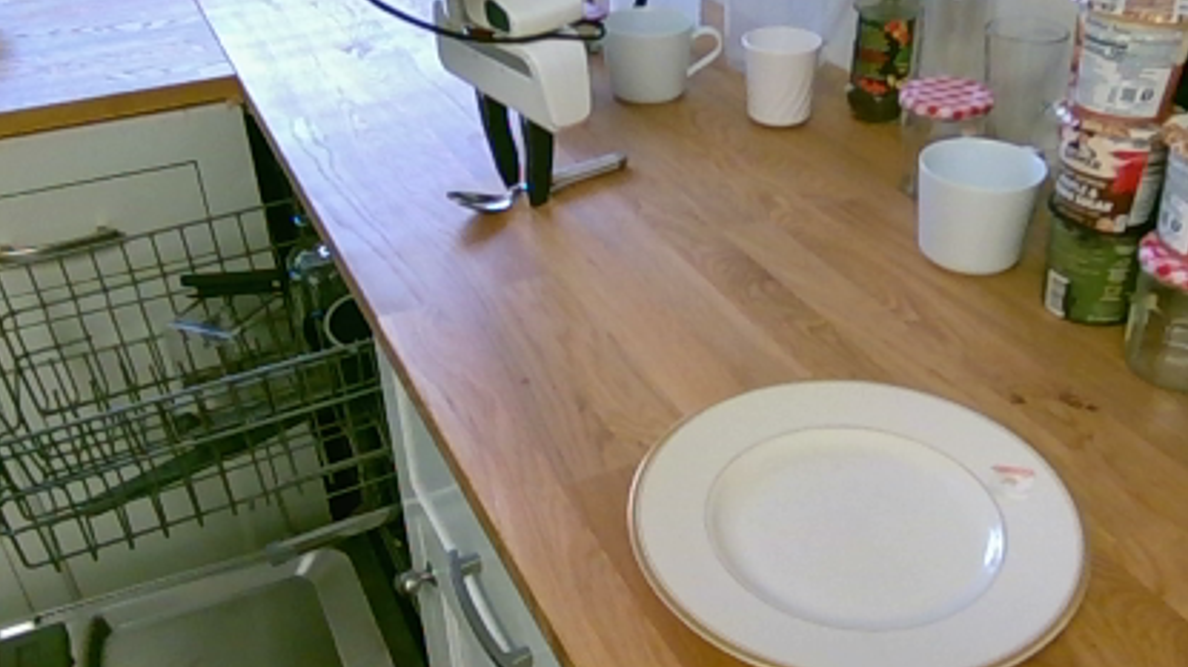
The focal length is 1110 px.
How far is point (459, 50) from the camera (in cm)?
97.5
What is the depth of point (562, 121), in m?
0.88
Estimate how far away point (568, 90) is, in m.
0.88
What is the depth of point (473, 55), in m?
0.96
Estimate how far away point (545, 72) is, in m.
0.86
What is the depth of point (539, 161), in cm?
95.8
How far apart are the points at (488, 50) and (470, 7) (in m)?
0.06
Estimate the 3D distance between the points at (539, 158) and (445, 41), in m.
0.15
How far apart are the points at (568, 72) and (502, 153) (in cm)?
16.6
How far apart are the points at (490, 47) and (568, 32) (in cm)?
8.9
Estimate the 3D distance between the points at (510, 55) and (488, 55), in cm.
3.9
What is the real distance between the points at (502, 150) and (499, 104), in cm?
4.4
